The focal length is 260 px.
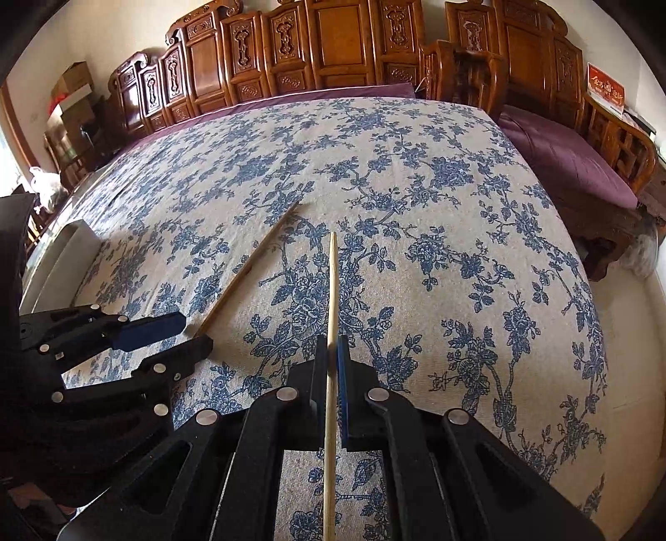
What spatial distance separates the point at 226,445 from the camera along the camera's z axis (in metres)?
0.063

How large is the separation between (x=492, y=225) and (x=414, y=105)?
327mm

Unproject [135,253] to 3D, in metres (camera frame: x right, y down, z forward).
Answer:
(-0.226, -0.032, 0.232)

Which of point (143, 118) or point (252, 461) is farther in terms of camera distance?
point (143, 118)

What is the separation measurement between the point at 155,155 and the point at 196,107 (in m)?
0.940

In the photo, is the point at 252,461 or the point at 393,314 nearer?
the point at 252,461

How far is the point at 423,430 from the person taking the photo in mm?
61

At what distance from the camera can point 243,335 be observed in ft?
0.524

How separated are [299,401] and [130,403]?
8.3cm

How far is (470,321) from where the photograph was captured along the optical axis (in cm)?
14.3

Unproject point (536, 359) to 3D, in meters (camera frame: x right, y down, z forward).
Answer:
(0.131, 0.050, 0.119)

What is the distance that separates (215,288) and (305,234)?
0.273ft

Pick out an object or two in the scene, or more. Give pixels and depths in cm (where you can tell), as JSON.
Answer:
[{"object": "grey tray", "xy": [63, 262]}, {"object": "pale chopstick", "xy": [332, 283], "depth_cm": 14.5}]

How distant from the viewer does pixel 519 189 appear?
8.24 inches

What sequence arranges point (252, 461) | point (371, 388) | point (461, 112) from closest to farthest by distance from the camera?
point (252, 461) → point (371, 388) → point (461, 112)

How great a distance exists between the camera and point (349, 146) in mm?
284

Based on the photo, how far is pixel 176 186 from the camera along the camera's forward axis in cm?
30.3

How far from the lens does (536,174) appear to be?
1.433 feet
